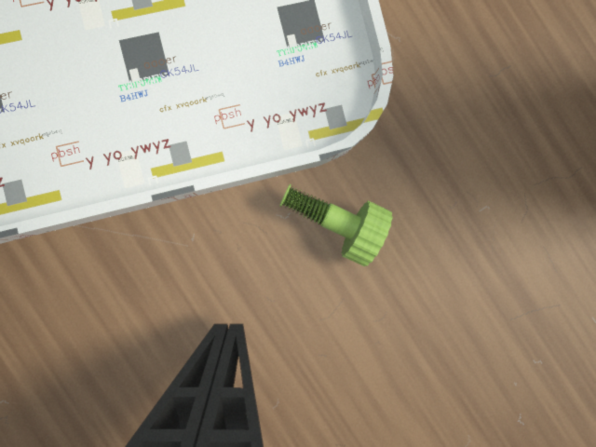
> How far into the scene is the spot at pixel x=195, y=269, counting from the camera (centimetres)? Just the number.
12.9
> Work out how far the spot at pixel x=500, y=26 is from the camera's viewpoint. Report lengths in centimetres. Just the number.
13.9
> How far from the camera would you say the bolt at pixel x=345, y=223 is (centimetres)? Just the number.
11.9
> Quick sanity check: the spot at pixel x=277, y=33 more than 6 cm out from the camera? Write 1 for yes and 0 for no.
1
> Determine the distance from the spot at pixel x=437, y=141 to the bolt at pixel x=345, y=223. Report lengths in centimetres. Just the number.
4.7
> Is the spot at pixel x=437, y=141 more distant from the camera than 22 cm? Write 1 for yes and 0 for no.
0
